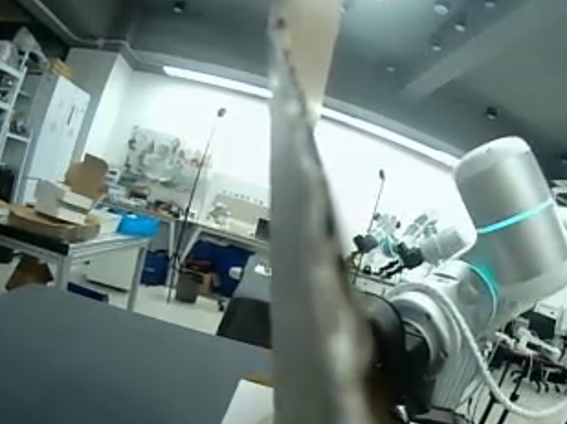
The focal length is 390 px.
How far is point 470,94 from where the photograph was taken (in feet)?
14.04

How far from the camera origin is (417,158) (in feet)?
16.44

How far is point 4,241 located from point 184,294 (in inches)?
104.80

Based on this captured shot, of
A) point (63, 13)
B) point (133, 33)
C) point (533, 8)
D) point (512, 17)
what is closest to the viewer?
point (533, 8)

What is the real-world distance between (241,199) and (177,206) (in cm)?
78.0

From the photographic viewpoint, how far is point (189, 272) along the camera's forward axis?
3770mm

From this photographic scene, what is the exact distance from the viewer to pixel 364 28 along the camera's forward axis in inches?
146.71

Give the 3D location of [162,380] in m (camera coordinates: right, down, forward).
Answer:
(-0.167, 0.222, 0.468)

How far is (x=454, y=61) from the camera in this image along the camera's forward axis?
3203mm

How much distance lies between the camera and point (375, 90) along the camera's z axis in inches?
179.02

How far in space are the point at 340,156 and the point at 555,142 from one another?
310.4cm

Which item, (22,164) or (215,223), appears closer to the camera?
(22,164)

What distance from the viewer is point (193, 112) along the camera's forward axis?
4.74m

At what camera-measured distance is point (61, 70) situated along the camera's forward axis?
3.17 m

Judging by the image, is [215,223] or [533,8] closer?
[533,8]

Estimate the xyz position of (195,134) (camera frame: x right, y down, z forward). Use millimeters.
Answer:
(-1095, -991, 4724)

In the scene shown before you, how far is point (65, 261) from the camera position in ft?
3.87

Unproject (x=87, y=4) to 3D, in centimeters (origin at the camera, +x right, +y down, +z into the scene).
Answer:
(-206.2, -232.3, 333.0)

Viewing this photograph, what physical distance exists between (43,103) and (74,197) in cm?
246.1

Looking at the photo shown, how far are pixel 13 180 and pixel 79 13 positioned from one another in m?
1.89

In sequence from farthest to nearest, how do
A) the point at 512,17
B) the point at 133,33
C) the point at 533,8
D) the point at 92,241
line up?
the point at 133,33 > the point at 512,17 > the point at 533,8 > the point at 92,241

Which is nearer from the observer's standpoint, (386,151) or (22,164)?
(22,164)

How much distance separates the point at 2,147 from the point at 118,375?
3209mm
